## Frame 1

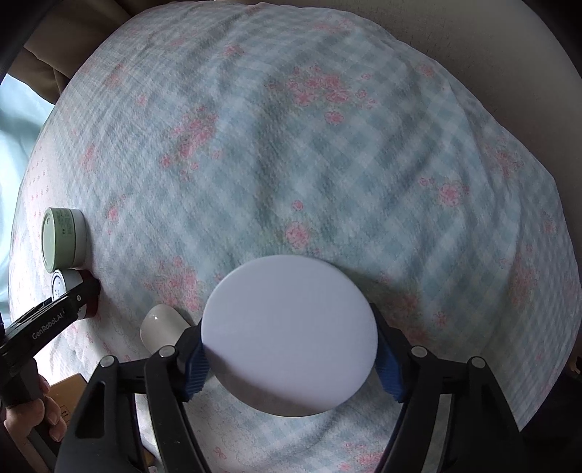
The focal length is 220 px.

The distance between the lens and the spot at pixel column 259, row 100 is 5 inches.
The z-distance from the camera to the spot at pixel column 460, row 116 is 4 inches.
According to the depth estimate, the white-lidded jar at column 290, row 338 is 3 inches from the camera.
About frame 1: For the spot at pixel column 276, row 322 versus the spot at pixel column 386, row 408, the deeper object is the spot at pixel column 386, row 408.
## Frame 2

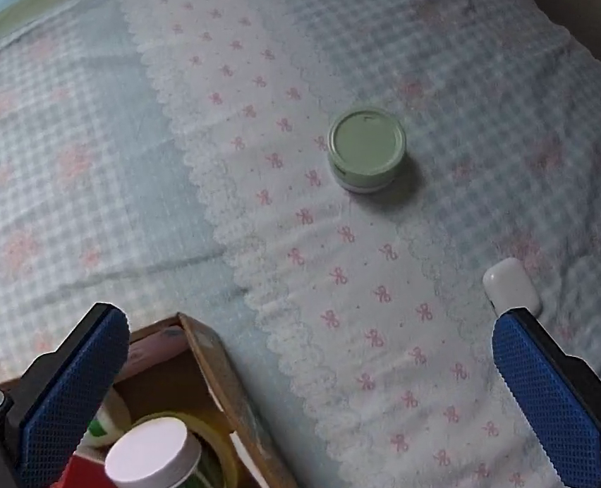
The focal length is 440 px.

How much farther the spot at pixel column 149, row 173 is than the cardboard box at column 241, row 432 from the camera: 6 inches.
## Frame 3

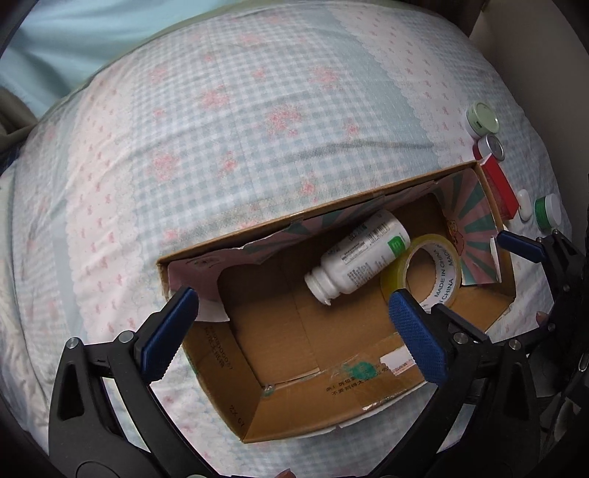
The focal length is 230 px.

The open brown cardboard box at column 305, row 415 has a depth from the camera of 6 inches.
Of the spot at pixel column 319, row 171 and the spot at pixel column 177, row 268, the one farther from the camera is the spot at pixel column 319, row 171.
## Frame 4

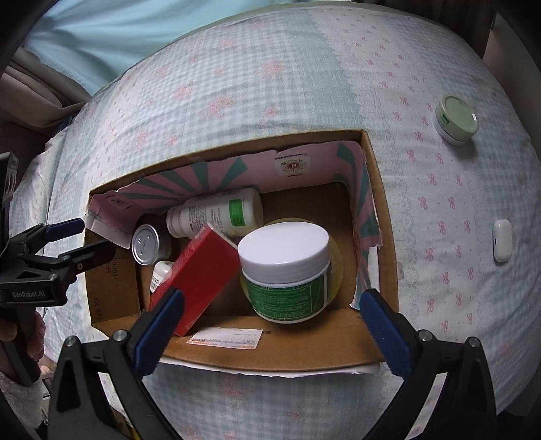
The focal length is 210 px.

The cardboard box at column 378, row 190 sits 5 inches from the camera.
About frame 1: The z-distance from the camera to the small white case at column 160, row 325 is 5 inches.
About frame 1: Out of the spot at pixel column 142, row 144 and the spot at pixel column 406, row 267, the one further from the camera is the spot at pixel column 142, row 144.
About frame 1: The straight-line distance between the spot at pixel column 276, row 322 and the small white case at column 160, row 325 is 4 inches.
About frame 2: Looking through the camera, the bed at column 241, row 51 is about 17 inches away.
